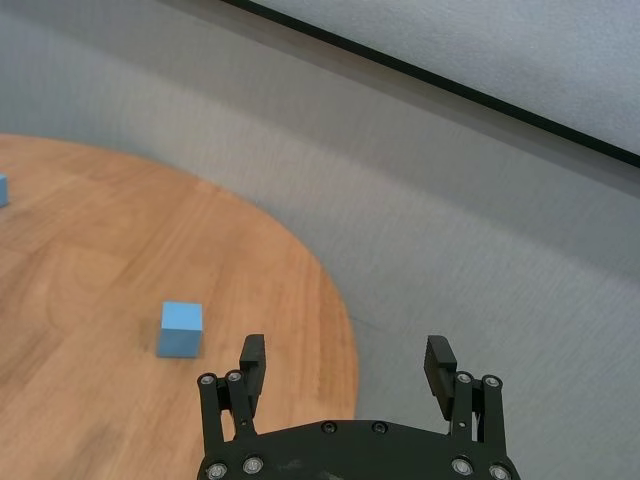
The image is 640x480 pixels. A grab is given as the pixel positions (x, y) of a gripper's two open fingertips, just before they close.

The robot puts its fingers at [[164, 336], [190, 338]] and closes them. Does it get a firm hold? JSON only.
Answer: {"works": false, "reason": "too_narrow"}

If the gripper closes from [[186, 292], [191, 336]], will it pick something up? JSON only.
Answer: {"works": false, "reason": "finger_hits_object"}

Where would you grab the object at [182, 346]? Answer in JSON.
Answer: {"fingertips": [[143, 335], [210, 339]]}

